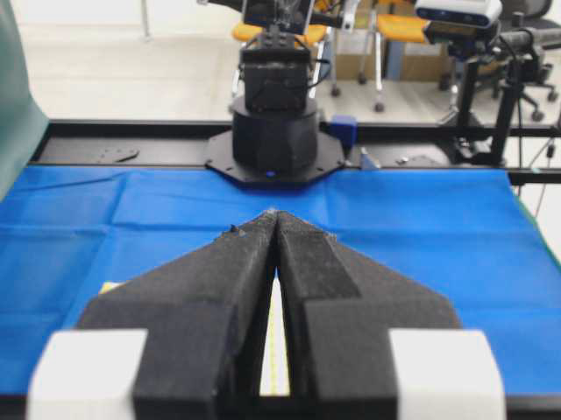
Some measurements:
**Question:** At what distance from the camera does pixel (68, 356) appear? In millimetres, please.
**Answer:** 69 millimeters

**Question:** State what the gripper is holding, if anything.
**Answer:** Nothing visible

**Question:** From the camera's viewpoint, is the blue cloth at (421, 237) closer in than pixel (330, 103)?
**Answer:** Yes

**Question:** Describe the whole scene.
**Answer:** A black two-fingered gripper with white parts reaches over a table spread with blue cloth, and something pale yellow is partly hidden beneath it. A black robot-like base stands at the far edge of the table, with more equipment to the right. Chairs with orange-yellow seats are on the pale floor behind, and a curved teal shape shows at the left edge.

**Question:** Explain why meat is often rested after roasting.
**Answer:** Resting lets the juices settle so that less runs out when the meat is cut.

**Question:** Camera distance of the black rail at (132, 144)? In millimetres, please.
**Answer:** 917 millimeters

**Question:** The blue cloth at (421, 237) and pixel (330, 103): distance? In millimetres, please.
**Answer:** 2600 millimeters

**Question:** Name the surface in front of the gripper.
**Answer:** A table covered in blue cloth

